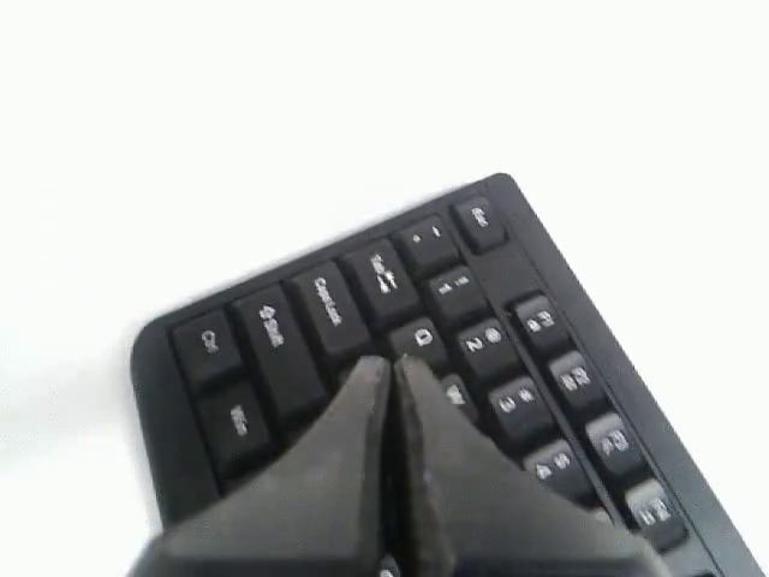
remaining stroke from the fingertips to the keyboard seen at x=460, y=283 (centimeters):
7.0
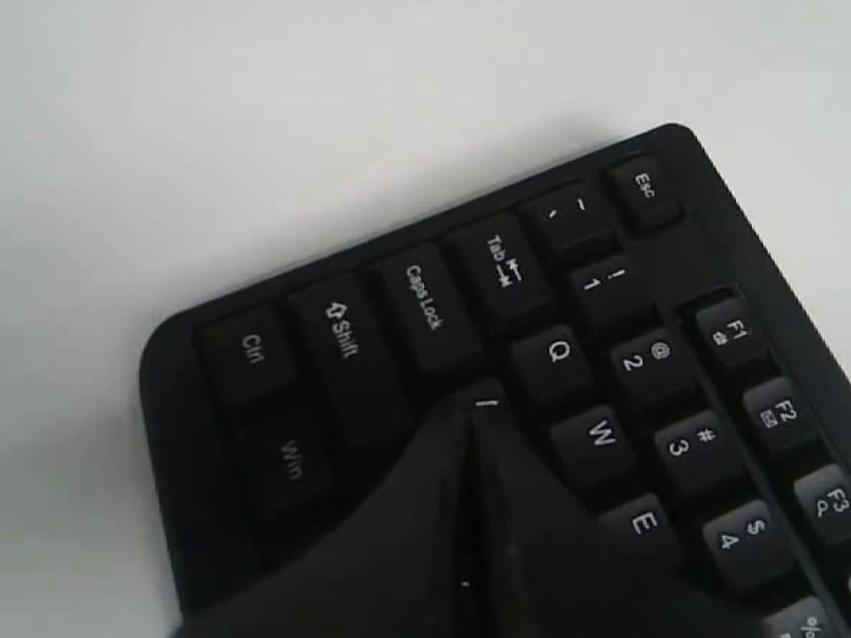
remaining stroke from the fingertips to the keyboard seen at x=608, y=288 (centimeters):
4.3
